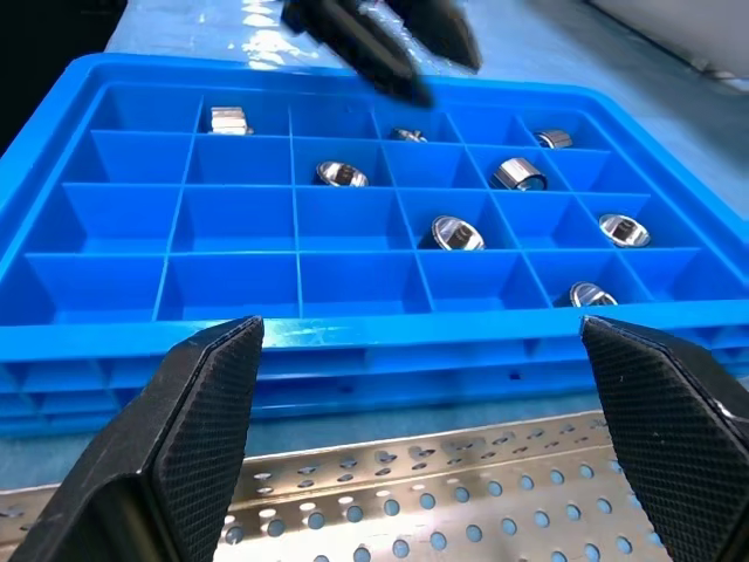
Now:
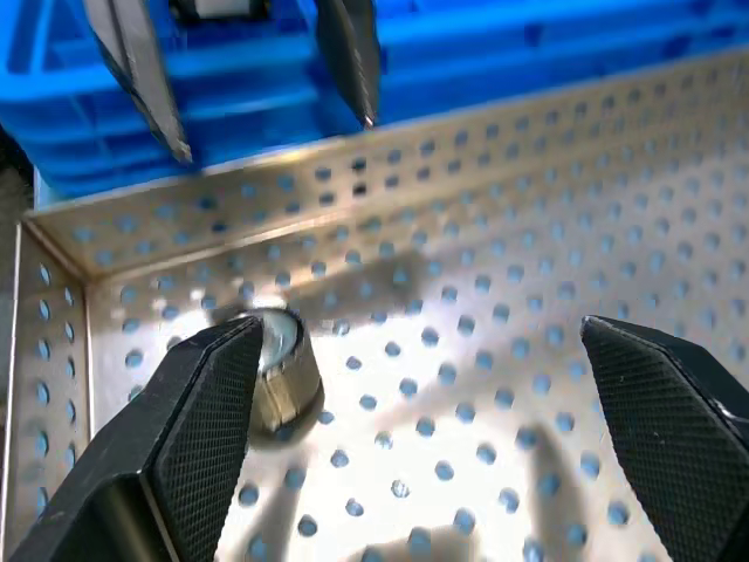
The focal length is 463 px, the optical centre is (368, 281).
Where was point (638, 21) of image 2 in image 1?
hidden
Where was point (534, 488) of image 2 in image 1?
out of view
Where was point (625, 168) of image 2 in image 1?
[625, 498]
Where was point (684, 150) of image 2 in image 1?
hidden
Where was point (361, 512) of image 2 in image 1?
out of view
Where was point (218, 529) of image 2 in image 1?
on the gripper
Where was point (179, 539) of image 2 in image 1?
on the gripper
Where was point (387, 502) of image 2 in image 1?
out of view
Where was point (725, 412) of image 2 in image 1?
on the gripper
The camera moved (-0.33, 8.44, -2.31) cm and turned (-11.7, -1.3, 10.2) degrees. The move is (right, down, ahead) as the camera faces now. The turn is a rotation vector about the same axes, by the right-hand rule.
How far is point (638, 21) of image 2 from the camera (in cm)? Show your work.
In image 1: hidden, so can't triangulate
Estimated depth ≈ 19.9 cm
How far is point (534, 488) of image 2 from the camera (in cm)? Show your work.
In image 1: out of view, so can't triangulate
Estimated depth ≈ 14.3 cm
